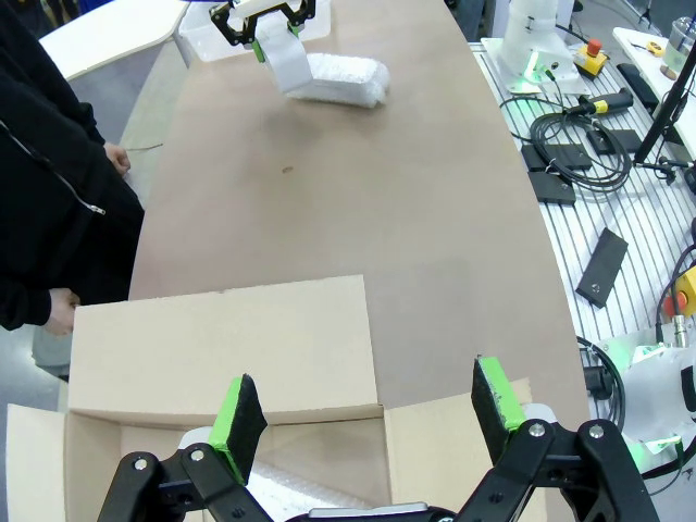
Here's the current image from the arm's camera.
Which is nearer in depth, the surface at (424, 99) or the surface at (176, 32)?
surface at (424, 99)

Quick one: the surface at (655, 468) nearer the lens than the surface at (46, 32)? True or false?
True.

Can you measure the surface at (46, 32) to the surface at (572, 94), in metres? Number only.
4.070

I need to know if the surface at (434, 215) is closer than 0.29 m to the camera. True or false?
False.

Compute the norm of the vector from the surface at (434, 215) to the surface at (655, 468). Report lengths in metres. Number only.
0.537

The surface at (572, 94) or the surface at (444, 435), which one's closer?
surface at (444, 435)

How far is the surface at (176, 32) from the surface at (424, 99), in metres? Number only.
0.874

